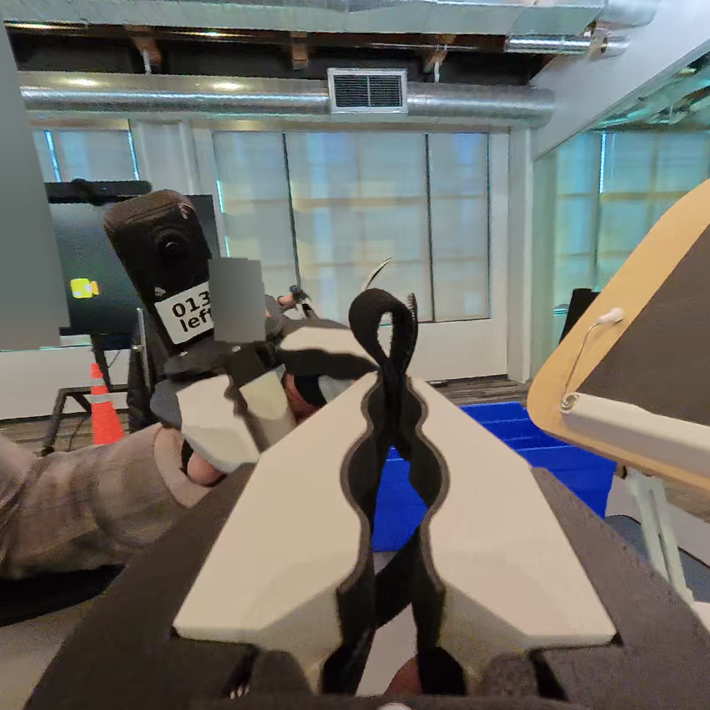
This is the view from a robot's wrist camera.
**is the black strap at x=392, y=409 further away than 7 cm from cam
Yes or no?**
Yes.

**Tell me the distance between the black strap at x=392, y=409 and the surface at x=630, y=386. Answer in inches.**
7.2 in.

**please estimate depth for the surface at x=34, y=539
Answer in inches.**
14.8 in.

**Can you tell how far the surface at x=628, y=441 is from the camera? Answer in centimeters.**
21.0 cm.

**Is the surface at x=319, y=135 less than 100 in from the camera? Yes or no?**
No.

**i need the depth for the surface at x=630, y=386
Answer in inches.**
9.5 in.

